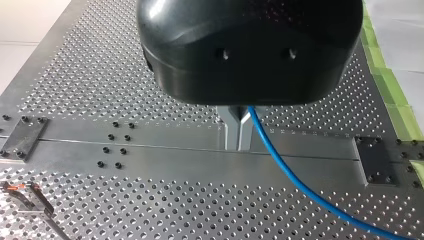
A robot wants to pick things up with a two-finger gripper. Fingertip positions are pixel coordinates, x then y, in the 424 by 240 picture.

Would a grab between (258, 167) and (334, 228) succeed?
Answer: Yes

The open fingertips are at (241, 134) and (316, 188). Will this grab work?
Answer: No

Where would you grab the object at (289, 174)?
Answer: [[251, 173], [347, 217]]

